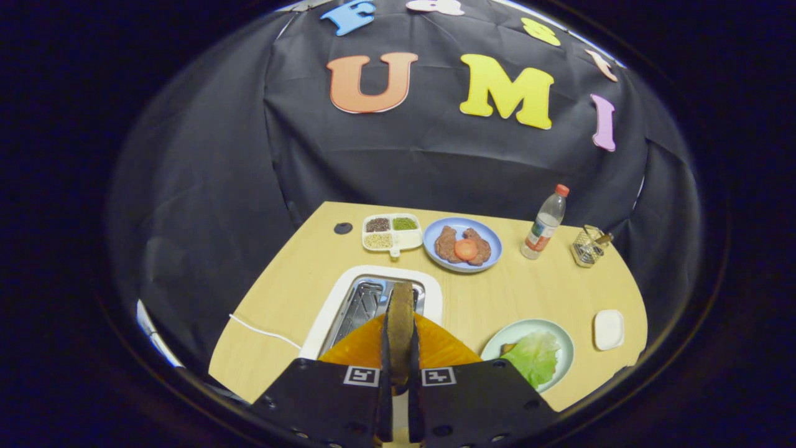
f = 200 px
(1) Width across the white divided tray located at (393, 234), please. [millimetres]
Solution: About 155 mm
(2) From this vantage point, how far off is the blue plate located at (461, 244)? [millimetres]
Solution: About 472 mm
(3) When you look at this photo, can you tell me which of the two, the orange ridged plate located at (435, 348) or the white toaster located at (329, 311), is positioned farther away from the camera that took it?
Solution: The white toaster
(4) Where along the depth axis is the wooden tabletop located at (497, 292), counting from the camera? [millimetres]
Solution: About 374 mm
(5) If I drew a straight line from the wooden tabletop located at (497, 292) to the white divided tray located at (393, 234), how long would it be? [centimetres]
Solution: About 29.9 cm
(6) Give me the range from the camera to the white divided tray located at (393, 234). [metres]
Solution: About 0.512 m
